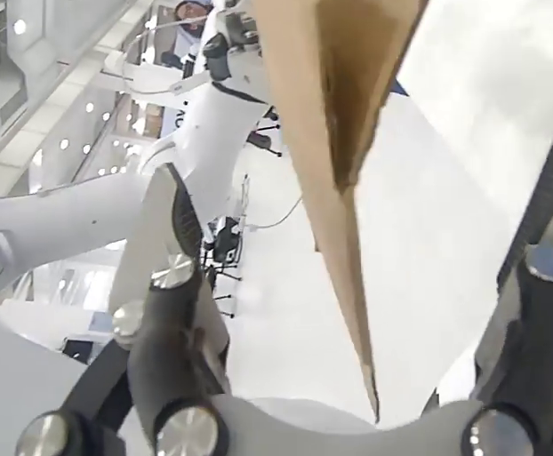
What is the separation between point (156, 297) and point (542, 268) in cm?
7.5

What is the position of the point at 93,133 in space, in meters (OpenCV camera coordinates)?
(-2.399, -1.284, 5.908)

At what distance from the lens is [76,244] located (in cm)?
55.4

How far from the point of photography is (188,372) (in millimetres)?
80

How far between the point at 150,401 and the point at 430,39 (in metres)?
0.534

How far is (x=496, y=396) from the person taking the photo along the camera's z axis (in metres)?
0.065

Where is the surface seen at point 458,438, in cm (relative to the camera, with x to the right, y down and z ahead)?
(2.6, 3.0, 6.2)

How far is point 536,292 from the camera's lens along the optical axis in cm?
7.0

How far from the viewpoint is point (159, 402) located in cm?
7.8

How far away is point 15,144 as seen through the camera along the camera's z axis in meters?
5.320

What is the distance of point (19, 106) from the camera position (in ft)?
18.088

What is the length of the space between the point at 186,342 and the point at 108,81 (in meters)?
6.443

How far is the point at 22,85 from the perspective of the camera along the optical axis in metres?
5.478

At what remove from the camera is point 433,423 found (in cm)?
6.4

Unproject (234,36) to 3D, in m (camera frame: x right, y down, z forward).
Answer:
(-0.025, -0.123, 0.261)
